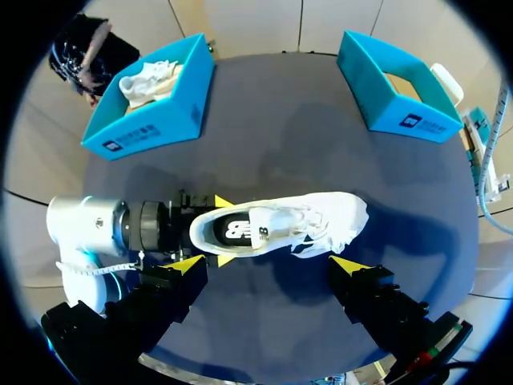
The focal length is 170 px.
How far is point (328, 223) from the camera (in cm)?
23.1
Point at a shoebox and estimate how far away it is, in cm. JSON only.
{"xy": [385, 86], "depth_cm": 21.9}
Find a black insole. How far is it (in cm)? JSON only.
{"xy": [232, 232], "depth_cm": 26.8}
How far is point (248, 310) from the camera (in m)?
0.279
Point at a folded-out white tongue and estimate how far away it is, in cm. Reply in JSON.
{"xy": [271, 224], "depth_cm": 21.0}
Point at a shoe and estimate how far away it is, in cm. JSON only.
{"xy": [316, 224], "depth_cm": 22.8}
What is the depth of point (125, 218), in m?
0.188
